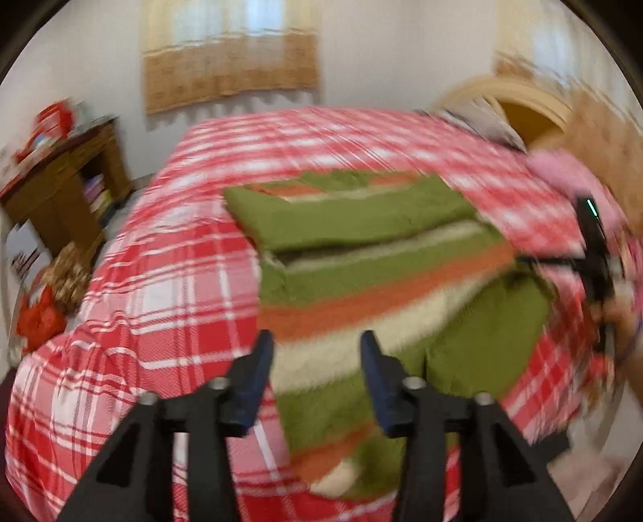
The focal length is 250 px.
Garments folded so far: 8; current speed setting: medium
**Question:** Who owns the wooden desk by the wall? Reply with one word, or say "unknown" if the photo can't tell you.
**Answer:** Unknown

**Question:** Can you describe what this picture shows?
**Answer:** Black gripper jaws reach toward a striped knitted garment lying folded on a bed in a bedroom, with another black gripper at the right.

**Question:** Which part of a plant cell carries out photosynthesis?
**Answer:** The chloroplast

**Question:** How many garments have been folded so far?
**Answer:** 8 garments have been folded so far.

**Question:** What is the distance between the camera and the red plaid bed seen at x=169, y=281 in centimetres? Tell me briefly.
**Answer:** 23.9 cm.

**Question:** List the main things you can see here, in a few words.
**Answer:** Bed, striped knitwear, pillows, curtains, desk, bags, black grippers

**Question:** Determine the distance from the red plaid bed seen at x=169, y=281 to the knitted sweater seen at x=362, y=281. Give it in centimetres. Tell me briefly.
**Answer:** Around 20.9 cm.

